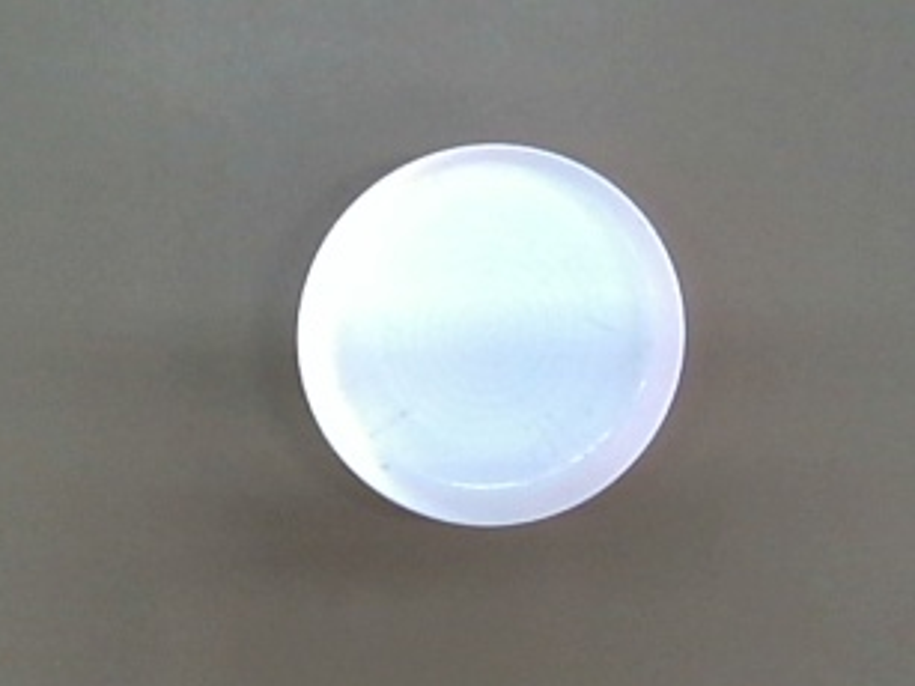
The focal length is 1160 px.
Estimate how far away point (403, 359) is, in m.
0.567
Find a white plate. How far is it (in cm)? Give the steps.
Location: (490, 302)
Edges: (299, 334), (684, 334)
Apparent size = 684 - 299 = 385 px
Actual size ≈ 18.5 cm
Distance from the camera = focal length × actual size / apparent size = 1160 × 18.5 / 385 = 55.7 cm
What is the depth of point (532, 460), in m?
0.575
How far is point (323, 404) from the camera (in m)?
0.560
